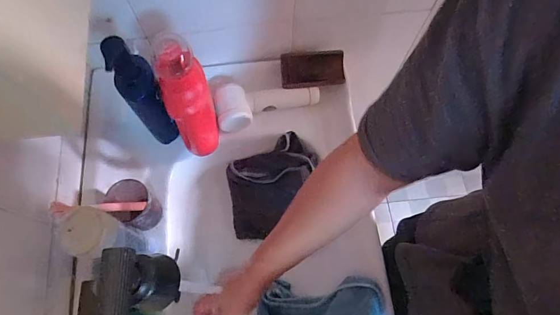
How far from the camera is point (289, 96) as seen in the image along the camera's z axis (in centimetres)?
65.3

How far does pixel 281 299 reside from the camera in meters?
0.608

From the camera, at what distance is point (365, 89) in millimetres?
752

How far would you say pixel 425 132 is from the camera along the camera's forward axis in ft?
0.960

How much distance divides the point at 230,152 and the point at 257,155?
0.173 feet

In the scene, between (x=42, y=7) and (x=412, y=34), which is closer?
(x=42, y=7)

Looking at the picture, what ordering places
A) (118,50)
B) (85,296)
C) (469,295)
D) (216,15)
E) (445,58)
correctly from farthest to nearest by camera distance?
1. (216,15)
2. (118,50)
3. (85,296)
4. (469,295)
5. (445,58)

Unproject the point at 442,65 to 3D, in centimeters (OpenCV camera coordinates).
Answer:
(11.3, -6.4, 25.1)

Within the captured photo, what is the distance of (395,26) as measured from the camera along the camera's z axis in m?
0.637

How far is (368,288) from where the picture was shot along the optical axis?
0.511 meters

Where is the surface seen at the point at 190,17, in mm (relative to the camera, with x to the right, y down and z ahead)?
(-146, -227, 568)

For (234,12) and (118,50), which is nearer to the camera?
(118,50)

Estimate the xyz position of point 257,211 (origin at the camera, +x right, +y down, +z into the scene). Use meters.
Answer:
(-0.045, 0.109, 0.684)

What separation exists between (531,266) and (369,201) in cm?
16.9

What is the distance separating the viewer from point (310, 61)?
0.653 metres

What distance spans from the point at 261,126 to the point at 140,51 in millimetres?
252

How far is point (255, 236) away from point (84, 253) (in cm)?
35.7

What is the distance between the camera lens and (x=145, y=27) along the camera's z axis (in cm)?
56.4

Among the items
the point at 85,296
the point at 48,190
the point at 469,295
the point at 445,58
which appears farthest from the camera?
the point at 48,190

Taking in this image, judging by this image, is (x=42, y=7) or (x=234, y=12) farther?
(x=234, y=12)

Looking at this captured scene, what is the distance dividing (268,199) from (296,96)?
205 millimetres

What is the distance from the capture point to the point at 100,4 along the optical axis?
507 mm

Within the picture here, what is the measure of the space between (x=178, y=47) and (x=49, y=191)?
299mm
